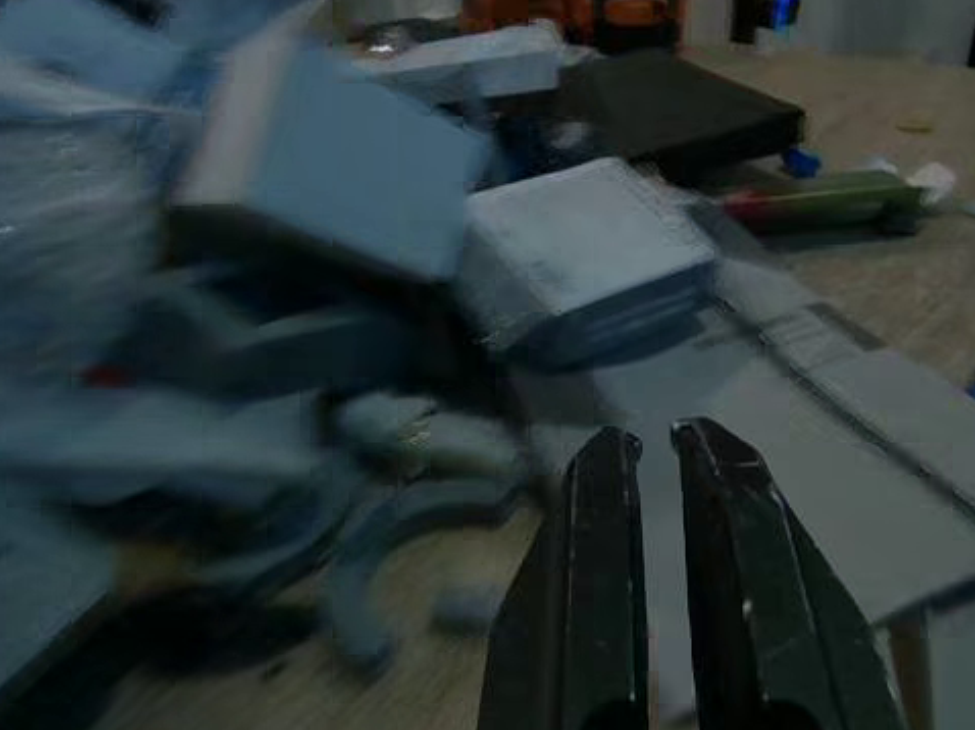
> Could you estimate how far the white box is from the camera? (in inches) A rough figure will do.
Maybe 11 in.
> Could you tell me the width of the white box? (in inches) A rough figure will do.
My estimate is 3 in.
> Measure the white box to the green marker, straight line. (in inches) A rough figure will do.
6 in
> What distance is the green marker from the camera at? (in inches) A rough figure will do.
15 in or so.
